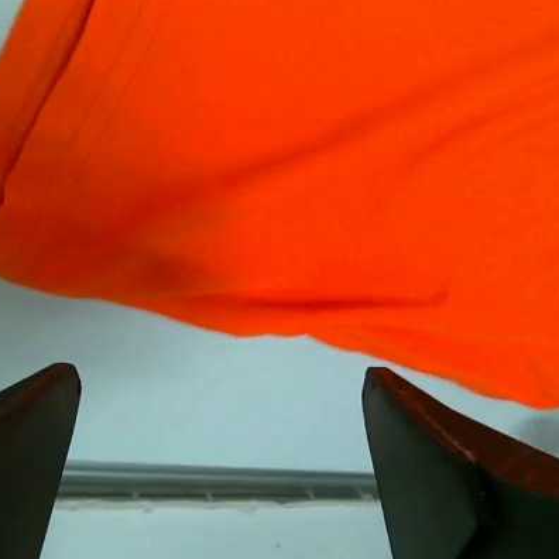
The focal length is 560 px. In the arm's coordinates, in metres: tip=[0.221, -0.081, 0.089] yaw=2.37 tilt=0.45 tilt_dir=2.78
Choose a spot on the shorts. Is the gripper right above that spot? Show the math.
Shorts: at (362, 155)
Where the gripper would land: (139, 235)
Gap right in the picture ≈ 0.093 m
Gap up in the picture ≈ 0.015 m
Picture right, in the arm's axes = (cos(yaw), sin(yaw)) = (cos(2.37), sin(2.37)) = (-0.717, 0.697)
Picture up, in the arm's axes = (-sin(yaw), cos(yaw)) = (-0.697, -0.717)
Move = gap right · picture right + gap up · picture up = 0.093 · (-0.717, 0.697) + 0.015 · (-0.697, -0.717) = (-0.077, 0.054) m
Goal = tip + move = (0.221, -0.081) + (-0.077, 0.054) = (0.144, -0.027) m
Distance to move = √((-0.077)² + 0.054²) = 0.094 m
Lined up (within 0.02 m)? 0.094 ≥ 0.02, so no
